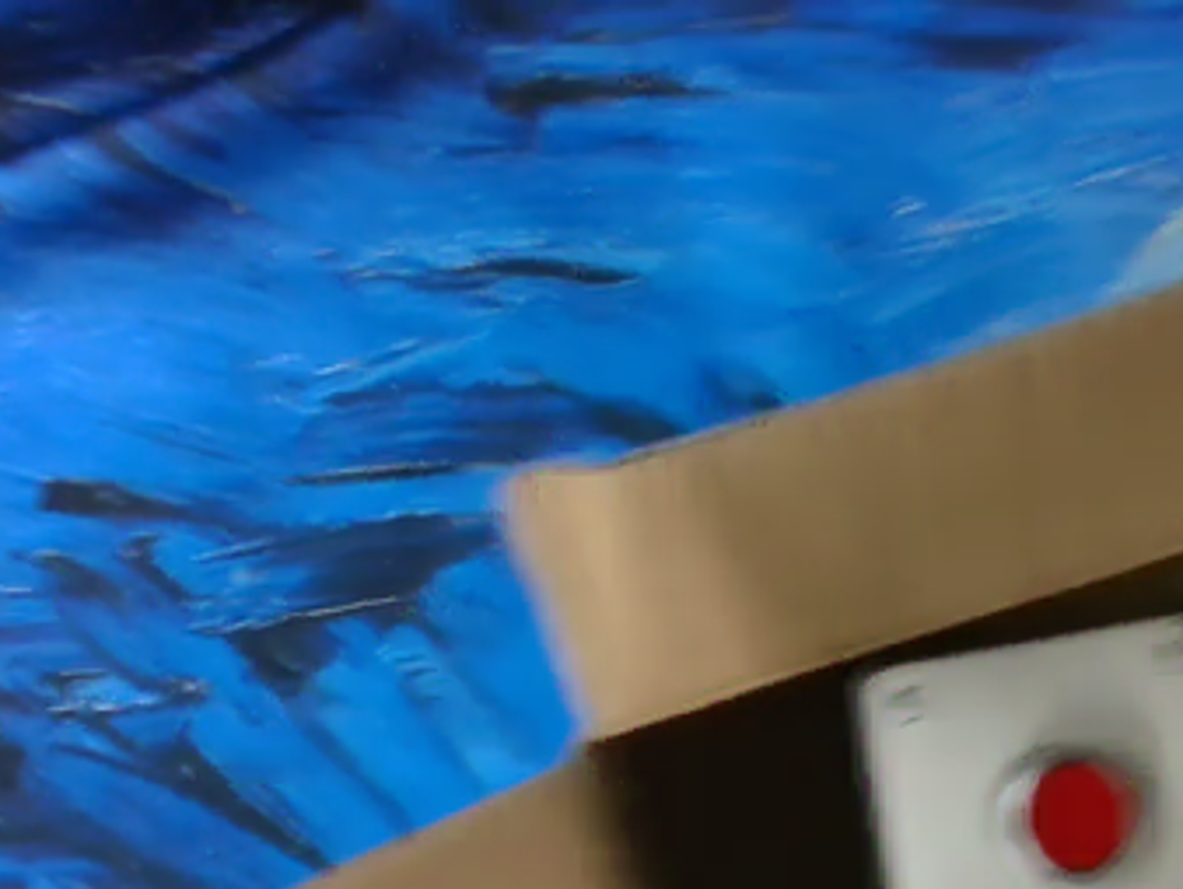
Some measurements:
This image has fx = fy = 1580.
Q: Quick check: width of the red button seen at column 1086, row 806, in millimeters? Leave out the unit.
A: 22
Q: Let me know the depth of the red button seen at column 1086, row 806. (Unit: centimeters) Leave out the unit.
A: 33.4
